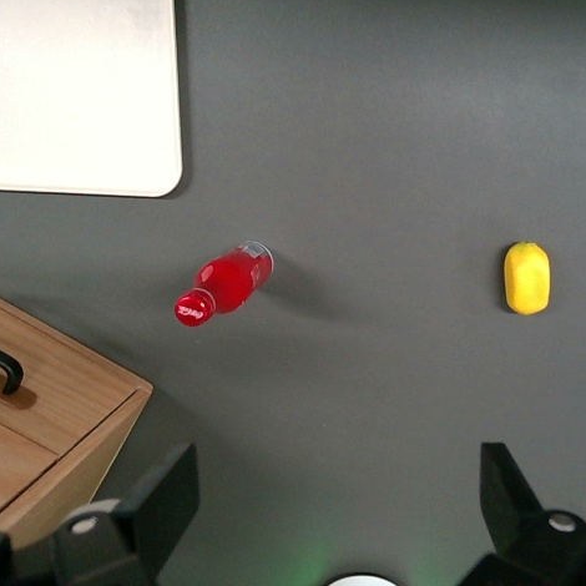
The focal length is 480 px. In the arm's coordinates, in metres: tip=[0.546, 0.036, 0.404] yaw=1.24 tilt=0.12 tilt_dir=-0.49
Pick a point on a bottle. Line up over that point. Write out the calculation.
Bottle: at (228, 279)
Spot straight below the gripper: (363, 246)
Error right in the image ≈ -0.120 m
Error up in the image ≈ -0.007 m
Image right, in the arm's axes = (cos(yaw), sin(yaw)) = (cos(1.24), sin(1.24)) = (0.325, 0.946)
Image up, in the arm's axes = (-sin(yaw), cos(yaw)) = (-0.946, 0.325)
Move = error right × image right + error up × image up = -0.120 × (0.325, 0.946) + (-0.007) × (-0.946, 0.325) = (-0.032, -0.116) m
New position = tip + move = (0.546, 0.036) + (-0.032, -0.116) = (0.514, -0.080) m
Length of the move = √((-0.032)² + (-0.116)²) = 0.120 m
Lined up to begin with (within 0.02 m)? 0.120 ≥ 0.02, so no
